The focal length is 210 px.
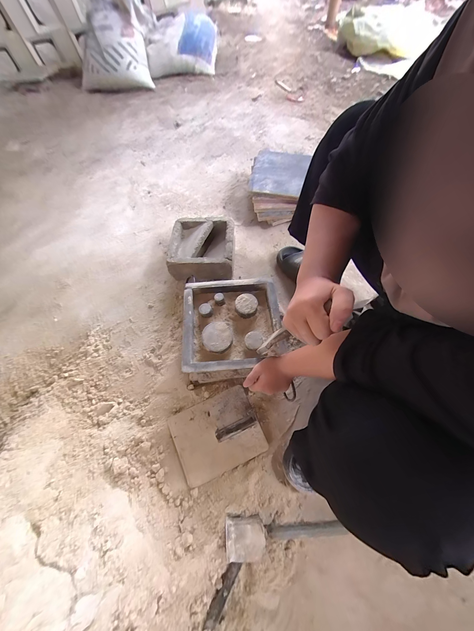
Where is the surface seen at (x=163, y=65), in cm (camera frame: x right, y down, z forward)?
(-48.6, -164.9, 141.7)

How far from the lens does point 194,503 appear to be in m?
0.486

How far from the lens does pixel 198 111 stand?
1257 millimetres

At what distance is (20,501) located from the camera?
38.5 cm

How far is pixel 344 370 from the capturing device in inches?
10.42

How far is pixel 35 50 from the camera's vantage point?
42.44 inches

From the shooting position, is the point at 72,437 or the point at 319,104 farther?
the point at 319,104

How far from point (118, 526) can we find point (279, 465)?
1.151 feet

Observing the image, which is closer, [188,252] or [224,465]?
[224,465]

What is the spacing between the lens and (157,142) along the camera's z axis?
3.477ft

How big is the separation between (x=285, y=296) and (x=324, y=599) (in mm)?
678

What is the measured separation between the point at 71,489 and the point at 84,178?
1.073m

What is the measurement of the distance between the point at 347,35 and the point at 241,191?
1761 millimetres

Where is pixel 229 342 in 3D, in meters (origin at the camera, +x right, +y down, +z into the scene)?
(-0.019, 0.064, 0.512)

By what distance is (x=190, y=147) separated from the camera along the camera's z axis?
1085mm

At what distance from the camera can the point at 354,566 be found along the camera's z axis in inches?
17.34

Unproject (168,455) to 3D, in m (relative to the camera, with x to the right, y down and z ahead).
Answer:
(-0.168, 0.343, 0.525)

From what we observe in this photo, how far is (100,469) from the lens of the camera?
46.7cm

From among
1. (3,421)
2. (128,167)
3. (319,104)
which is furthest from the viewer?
(319,104)

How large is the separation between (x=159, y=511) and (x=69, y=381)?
384 mm

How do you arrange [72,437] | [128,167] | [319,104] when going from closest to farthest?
1. [72,437]
2. [128,167]
3. [319,104]

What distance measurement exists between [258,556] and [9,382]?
75.9 cm

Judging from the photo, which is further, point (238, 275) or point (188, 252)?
point (238, 275)
